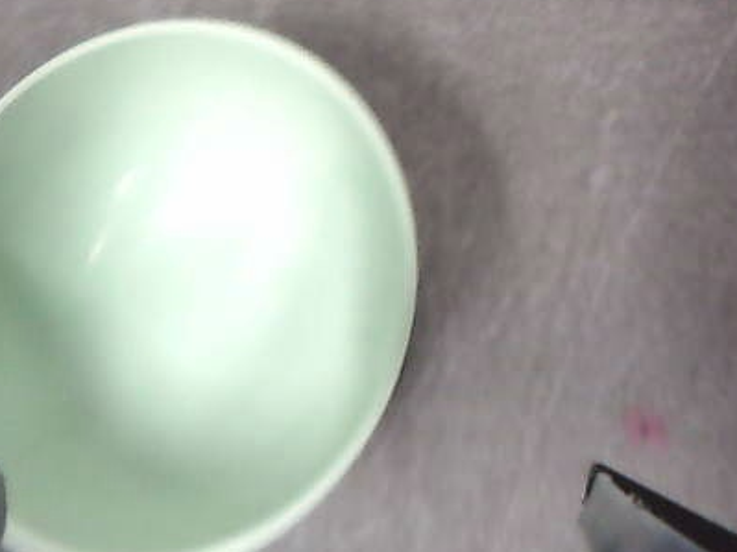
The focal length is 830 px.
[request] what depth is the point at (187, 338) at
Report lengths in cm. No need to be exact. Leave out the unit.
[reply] 25
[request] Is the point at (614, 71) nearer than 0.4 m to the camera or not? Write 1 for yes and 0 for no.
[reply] 1
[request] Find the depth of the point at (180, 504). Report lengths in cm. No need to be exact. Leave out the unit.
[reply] 22
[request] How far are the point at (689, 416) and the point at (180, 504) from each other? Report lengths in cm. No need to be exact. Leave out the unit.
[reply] 14
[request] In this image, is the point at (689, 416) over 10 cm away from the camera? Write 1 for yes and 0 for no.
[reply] 1
